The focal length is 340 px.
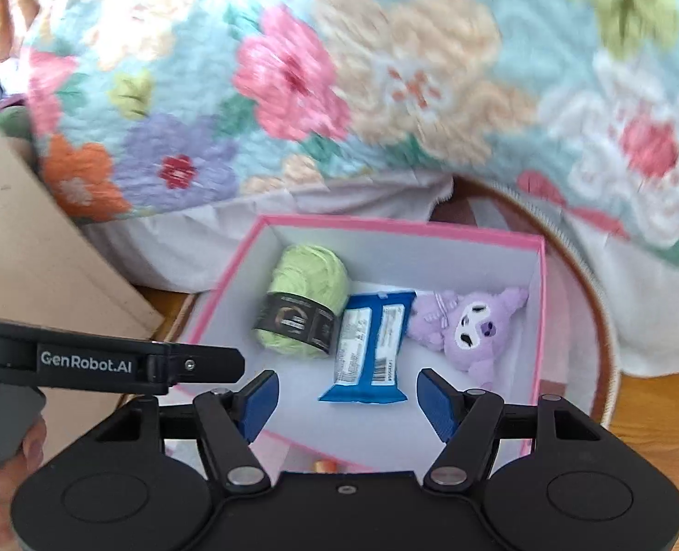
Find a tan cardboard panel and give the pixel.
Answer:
[51, 257]

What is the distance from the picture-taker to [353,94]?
0.806 feet

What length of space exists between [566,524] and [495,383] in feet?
0.90

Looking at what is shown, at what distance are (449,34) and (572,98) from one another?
0.261 ft

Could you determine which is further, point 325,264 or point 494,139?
point 325,264

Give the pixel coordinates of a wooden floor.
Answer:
(664,450)

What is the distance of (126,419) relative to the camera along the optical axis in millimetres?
68

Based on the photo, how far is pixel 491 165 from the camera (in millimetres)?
241

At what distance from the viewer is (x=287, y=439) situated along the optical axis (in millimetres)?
311

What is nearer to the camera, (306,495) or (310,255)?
(306,495)

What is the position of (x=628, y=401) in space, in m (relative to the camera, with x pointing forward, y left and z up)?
(0.241, -0.297, -0.124)

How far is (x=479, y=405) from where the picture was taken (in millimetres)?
83

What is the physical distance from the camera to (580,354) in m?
0.27

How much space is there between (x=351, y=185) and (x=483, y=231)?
0.16 m

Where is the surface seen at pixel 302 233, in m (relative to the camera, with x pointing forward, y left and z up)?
(0.360, 0.039, 0.044)

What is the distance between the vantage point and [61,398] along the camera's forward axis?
0.31 meters

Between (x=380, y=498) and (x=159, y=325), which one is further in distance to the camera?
(x=159, y=325)

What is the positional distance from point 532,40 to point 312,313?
11.45 inches

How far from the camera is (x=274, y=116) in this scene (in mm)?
337
